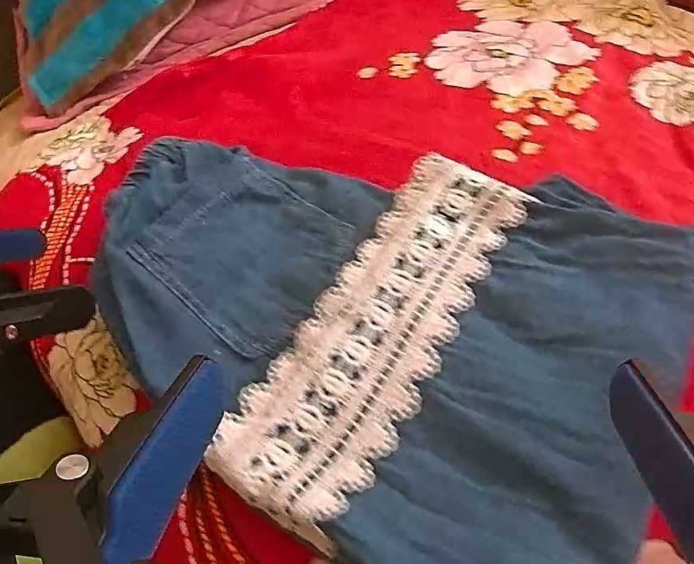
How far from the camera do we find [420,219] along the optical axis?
25.2cm

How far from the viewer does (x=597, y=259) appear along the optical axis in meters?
0.230

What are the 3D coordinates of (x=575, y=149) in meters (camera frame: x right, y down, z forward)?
(0.161, -0.093, 0.315)

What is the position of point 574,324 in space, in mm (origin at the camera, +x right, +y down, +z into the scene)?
(103, 21, 209)

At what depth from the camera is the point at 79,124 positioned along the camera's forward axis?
0.500m

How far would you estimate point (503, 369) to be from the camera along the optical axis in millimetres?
203

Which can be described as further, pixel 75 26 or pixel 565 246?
pixel 75 26

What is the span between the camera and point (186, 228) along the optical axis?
276 millimetres

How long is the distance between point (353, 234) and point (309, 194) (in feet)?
0.150

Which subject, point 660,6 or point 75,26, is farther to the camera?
point 75,26

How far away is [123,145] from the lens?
17.21 inches

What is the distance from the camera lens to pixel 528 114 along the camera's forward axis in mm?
350

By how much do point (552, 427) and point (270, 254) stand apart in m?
0.179

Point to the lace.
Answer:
(374,312)

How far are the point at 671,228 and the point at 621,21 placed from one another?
1.142 feet

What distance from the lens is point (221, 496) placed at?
0.679 feet

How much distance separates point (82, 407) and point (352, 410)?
168 mm

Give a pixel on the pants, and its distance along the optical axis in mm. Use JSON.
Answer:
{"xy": [503, 384], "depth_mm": 198}

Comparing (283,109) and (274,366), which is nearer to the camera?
(274,366)
